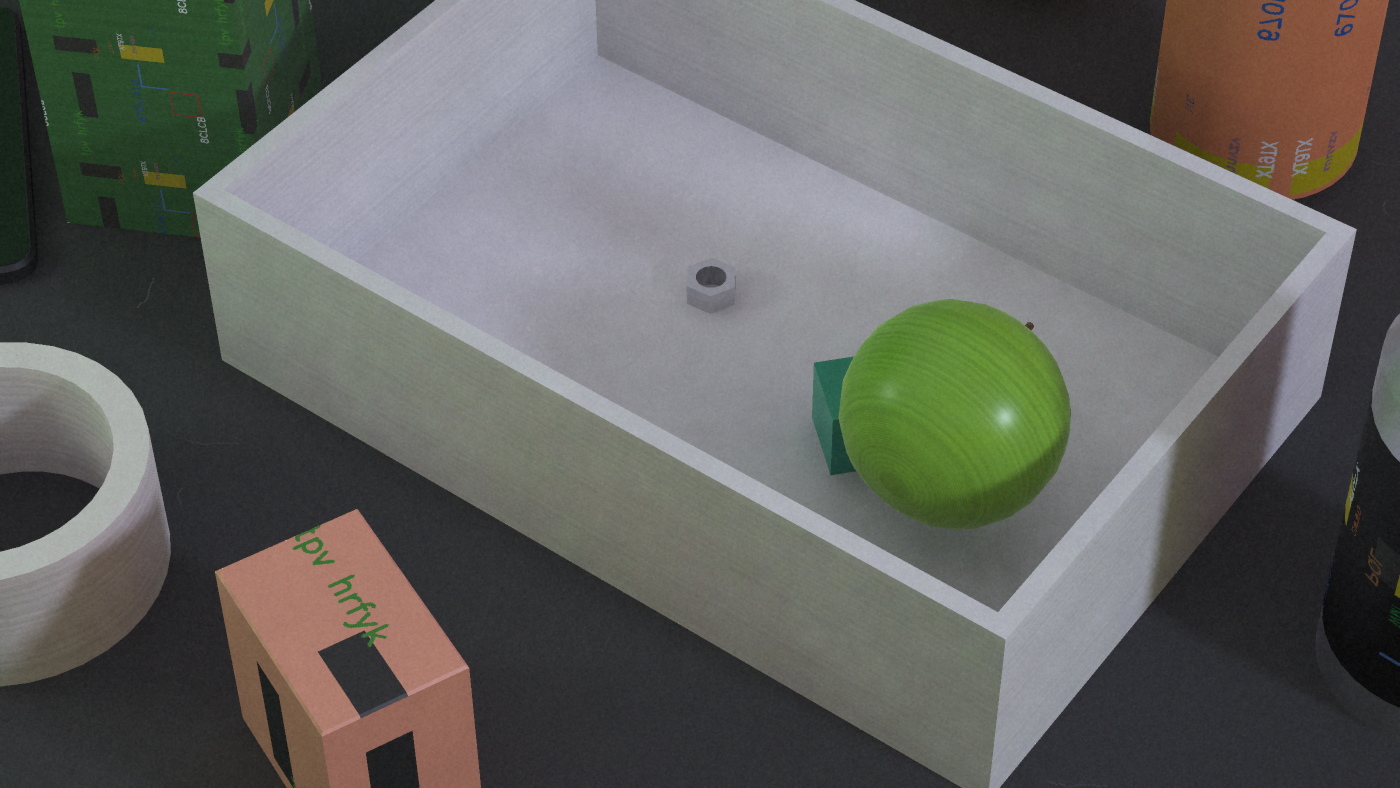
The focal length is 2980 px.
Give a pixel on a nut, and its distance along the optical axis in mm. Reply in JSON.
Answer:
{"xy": [707, 277], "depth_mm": 1000}

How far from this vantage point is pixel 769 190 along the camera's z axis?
3.392 ft

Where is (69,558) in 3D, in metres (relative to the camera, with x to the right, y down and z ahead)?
(-0.183, 0.048, 0.863)

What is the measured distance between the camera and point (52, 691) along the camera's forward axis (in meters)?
0.89

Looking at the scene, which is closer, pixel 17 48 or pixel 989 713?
pixel 989 713

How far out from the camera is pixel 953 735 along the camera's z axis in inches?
33.42

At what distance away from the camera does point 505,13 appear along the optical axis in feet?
3.35

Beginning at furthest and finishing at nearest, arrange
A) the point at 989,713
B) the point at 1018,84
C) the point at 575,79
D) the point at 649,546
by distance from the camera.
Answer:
the point at 575,79 → the point at 1018,84 → the point at 649,546 → the point at 989,713

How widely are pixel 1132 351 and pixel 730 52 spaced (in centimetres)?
17.8

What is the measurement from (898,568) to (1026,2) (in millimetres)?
352

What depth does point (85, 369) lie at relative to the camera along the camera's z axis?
91.3cm

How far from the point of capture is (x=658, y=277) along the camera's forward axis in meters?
1.00

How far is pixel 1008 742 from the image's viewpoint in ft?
2.79

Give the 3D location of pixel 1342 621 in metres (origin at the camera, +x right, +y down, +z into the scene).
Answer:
(0.187, 0.066, 0.866)

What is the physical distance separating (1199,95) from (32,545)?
415mm

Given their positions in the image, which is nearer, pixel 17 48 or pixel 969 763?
pixel 969 763

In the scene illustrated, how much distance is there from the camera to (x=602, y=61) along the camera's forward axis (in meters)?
1.08

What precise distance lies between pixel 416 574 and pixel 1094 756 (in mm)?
215
